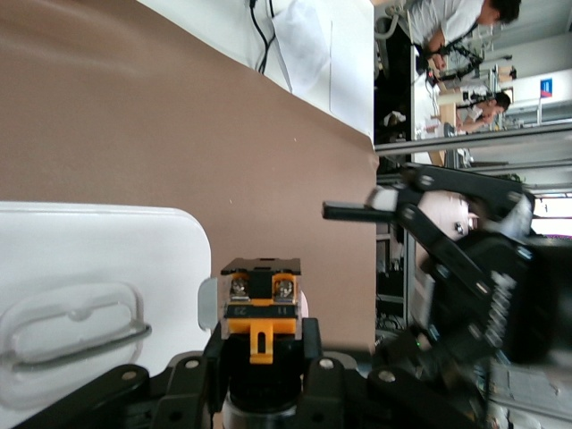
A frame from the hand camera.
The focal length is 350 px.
quick q: the point at (16, 89) farther from cam than the point at (38, 236)? Format: JSON

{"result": true}

Say the depth of the point at (172, 68). Measure in millimetres. Format: JSON

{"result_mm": 570}

Give me the depth of the point at (179, 171). Measure in millimetres. Format: JSON

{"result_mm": 582}

Looking at this photo, is the point at (365, 73) or the point at (297, 146) farther from where the picture was taken? Format: JSON

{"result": "point at (365, 73)"}

How far is the point at (336, 138) from me, looking through this camera, in millimetres? Format: JSON

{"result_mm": 1081}

What is the true 3D distance from the point at (336, 138) to the point at (172, 68), in millimetres? Format: JSON

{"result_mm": 614}

